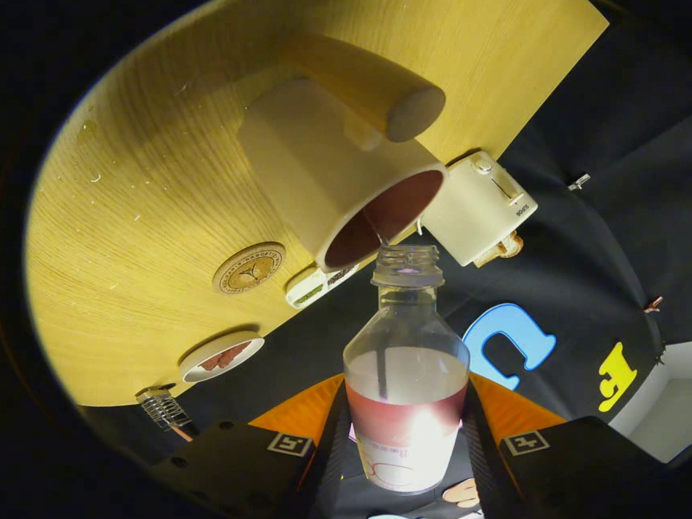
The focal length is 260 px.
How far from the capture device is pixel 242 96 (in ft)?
0.372

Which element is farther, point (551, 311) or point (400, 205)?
point (551, 311)

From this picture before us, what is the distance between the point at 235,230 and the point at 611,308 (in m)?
1.237

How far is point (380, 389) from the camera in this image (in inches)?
3.74

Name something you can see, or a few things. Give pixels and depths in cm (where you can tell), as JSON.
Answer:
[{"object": "round coaster", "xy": [250, 267], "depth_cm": 26.1}, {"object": "wooden table", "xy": [132, 206]}, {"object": "clear plastic bottle", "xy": [405, 366]}, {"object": "small dish", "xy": [221, 357]}, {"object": "cream cup", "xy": [324, 174], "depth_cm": 8.9}]

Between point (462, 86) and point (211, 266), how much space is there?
0.332 meters

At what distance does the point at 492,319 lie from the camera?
66.4cm

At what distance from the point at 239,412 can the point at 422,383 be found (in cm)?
80.0

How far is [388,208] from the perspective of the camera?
0.145 metres

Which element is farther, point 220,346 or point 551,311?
point 551,311

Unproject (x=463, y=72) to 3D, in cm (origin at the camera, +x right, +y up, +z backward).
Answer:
(10.3, 22.8, -18.5)

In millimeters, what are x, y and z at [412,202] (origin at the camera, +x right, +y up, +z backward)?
(35, 37, -139)

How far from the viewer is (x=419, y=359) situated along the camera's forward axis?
0.094 metres

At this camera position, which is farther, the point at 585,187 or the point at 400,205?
the point at 585,187

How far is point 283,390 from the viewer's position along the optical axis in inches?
25.11

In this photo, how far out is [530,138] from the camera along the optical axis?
30.47 inches

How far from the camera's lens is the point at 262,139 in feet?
0.360

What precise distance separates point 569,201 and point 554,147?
0.893 ft
